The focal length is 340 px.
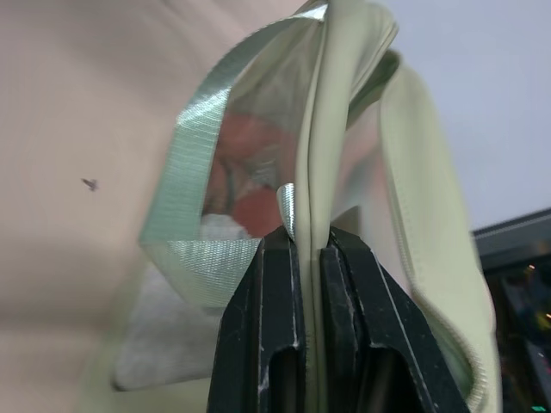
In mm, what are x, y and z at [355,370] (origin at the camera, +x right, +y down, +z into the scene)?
(15, 30, 60)

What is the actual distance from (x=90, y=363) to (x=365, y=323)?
0.148m

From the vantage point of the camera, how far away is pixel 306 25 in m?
0.121

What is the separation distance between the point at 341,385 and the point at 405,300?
2.0 cm

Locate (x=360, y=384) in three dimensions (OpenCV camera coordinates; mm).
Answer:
(16, 32, 61)

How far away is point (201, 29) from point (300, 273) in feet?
1.164

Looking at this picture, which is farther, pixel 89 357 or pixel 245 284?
pixel 89 357

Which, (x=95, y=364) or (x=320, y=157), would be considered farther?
(x=95, y=364)

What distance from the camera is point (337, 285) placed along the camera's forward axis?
0.222ft

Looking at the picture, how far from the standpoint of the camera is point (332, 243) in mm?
79

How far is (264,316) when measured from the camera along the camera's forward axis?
0.061 m

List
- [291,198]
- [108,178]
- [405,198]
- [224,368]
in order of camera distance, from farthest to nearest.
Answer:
1. [108,178]
2. [405,198]
3. [291,198]
4. [224,368]

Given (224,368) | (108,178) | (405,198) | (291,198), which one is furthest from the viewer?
(108,178)

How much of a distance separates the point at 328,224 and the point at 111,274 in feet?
0.489

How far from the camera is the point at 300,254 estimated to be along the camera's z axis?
78 mm

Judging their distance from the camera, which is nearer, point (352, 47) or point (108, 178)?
point (352, 47)

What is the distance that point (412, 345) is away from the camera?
58mm

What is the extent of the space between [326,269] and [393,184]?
61mm

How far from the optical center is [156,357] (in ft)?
0.504

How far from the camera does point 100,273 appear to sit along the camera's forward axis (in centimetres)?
18.3

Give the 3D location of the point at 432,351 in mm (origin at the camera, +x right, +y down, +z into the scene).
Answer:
(28, 25, 58)

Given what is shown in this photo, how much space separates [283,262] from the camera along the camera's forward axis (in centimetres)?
7.1
